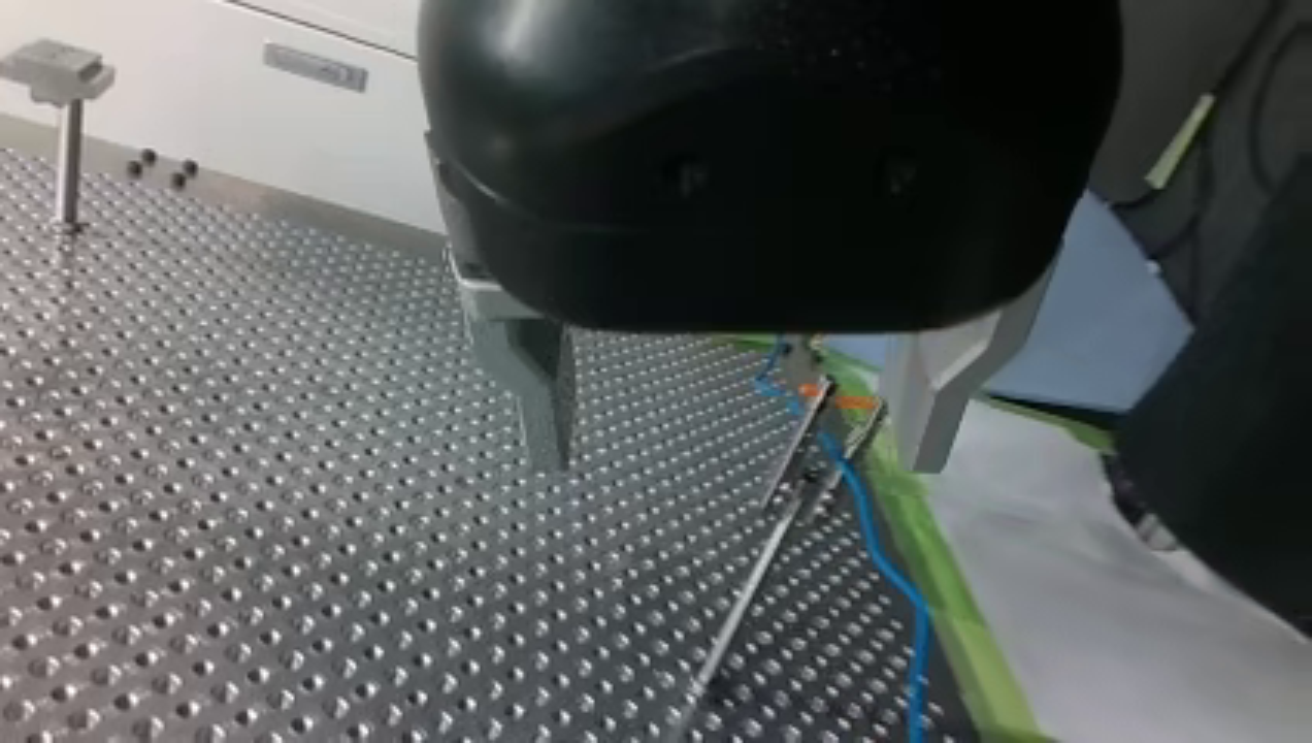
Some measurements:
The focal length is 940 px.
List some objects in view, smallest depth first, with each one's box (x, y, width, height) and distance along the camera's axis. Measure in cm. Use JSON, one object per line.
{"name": "metal rod", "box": [693, 498, 112, 202], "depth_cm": 40.8}
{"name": "green tape", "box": [826, 353, 223, 390], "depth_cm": 50.9}
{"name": "metal rod", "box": [56, 99, 28, 130], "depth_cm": 54.9}
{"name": "green tape", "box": [981, 396, 133, 56], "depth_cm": 93.8}
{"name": "white drawer cabinet", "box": [0, 0, 442, 229], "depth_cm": 111.5}

